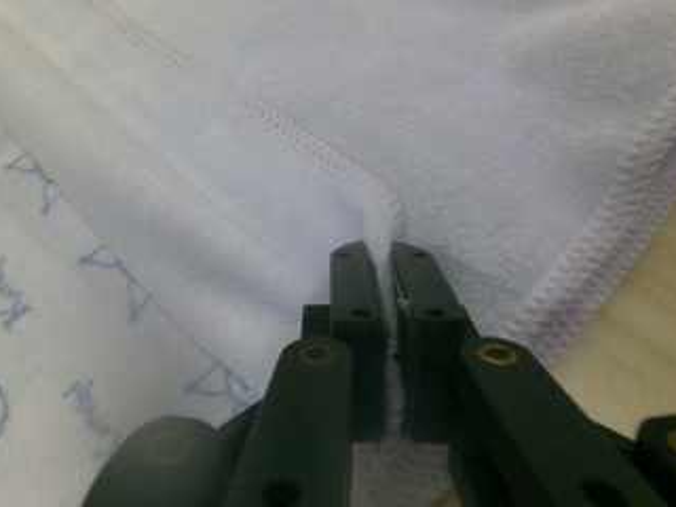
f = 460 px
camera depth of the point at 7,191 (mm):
169
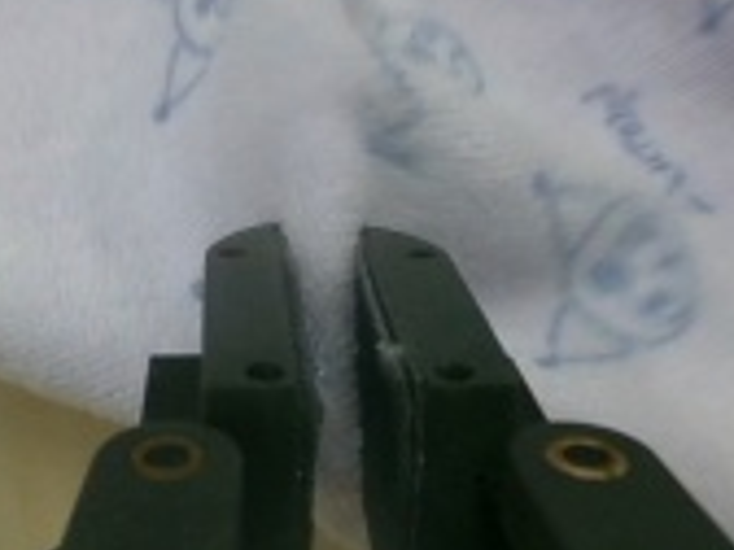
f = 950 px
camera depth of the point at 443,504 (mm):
79
